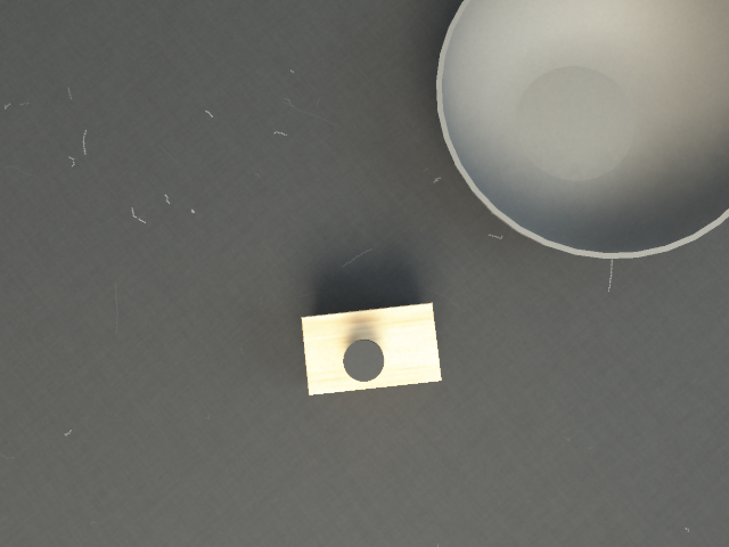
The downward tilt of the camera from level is 84 degrees.
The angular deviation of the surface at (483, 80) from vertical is 54 degrees.
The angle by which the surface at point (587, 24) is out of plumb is 58 degrees.
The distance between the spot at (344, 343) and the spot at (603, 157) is 20.0 cm.
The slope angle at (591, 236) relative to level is 49 degrees.
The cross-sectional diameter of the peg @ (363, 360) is 2.0 cm.
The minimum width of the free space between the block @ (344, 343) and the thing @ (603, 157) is 5.7 cm.
